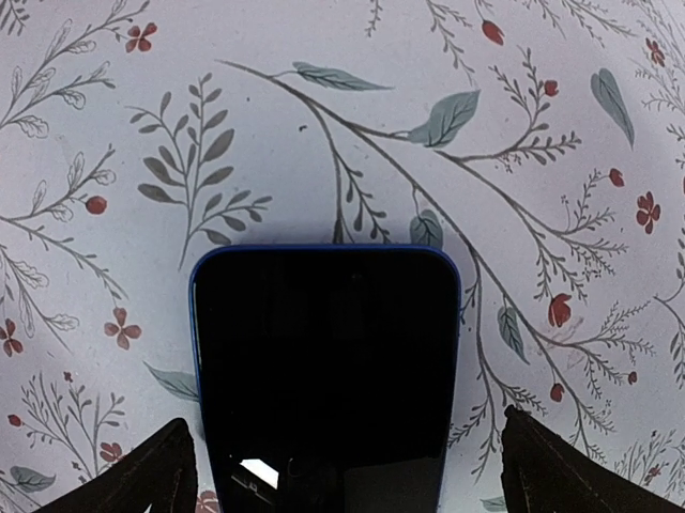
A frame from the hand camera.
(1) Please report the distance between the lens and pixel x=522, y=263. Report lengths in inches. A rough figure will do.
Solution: 4
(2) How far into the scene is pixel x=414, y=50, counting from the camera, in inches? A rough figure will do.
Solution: 4
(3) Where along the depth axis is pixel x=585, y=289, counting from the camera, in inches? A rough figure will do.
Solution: 4
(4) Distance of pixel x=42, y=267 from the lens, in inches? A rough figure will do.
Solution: 4
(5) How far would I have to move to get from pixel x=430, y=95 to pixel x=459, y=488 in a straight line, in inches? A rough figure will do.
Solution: 5
